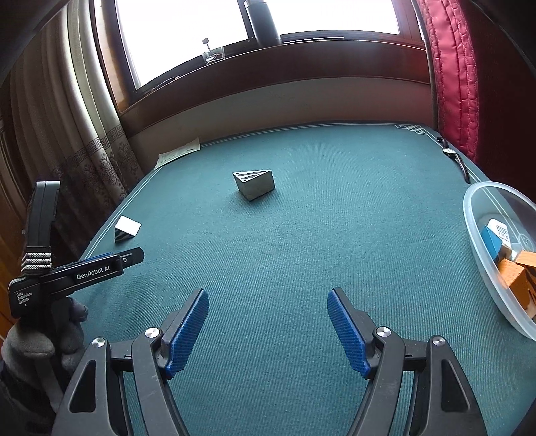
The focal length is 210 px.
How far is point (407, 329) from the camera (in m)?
0.118
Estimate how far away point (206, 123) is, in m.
0.543
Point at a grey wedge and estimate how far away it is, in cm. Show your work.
Position in the image: (255, 183)
Opposite edges: (252, 170), (255, 198)
Size in pixels = sqrt((255 - 252)^2 + (198 - 170)^2) = 28 px
True size ≈ 3.7 cm
Distance = focal length * true size / size in pixels = 210 * 3.7 / 28 = 27.8 cm
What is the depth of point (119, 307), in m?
0.191
